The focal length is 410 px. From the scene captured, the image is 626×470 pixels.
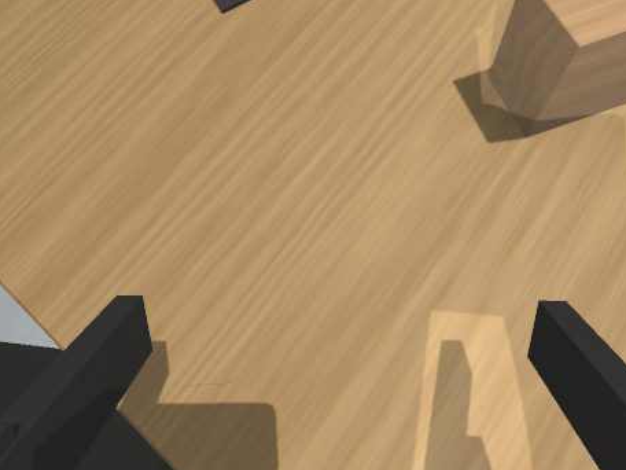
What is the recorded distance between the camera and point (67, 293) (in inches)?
7.59

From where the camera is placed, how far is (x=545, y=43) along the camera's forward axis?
0.489 feet

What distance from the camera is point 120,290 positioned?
0.621 ft

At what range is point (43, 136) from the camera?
0.747 ft

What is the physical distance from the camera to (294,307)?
0.175 meters

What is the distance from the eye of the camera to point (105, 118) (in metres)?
0.226

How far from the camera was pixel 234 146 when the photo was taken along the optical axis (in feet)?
0.680

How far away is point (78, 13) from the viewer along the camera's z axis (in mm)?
259

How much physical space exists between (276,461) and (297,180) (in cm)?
11.6

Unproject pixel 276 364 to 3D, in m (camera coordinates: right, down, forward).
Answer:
(-0.014, 0.052, 0.168)

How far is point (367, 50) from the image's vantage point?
21.6 centimetres

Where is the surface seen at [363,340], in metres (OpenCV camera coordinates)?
(0.020, 0.042, 0.166)

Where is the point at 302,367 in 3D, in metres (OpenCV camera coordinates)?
(-0.004, 0.053, 0.166)

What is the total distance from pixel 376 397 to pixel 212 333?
72mm

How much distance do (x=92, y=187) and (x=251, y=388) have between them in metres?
0.129
